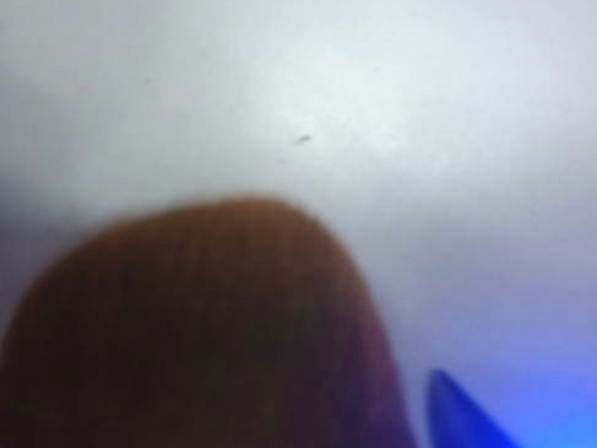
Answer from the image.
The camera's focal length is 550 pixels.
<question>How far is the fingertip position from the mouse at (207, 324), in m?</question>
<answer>0.012</answer>
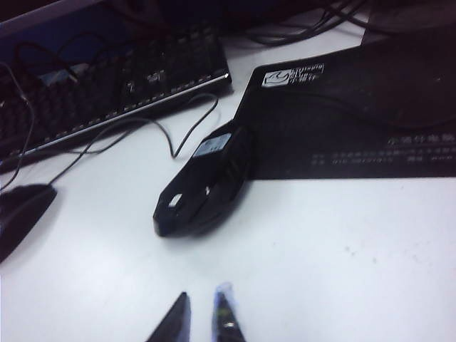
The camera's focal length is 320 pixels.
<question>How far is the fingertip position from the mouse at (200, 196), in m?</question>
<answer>0.137</answer>
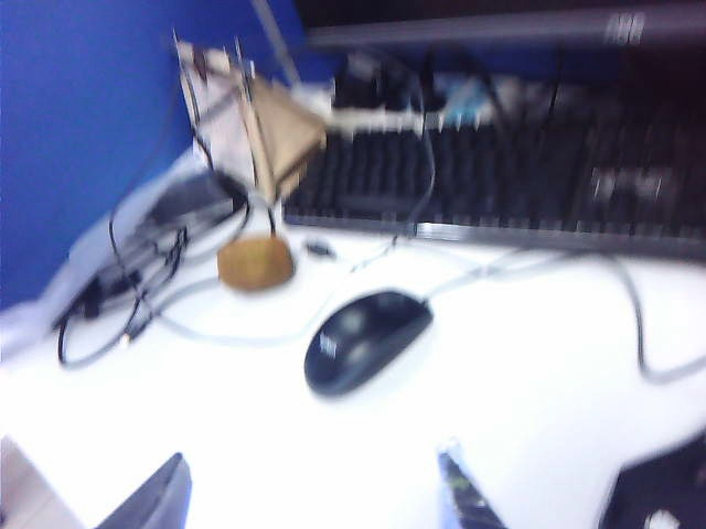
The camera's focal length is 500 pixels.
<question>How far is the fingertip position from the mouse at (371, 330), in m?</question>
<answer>0.264</answer>
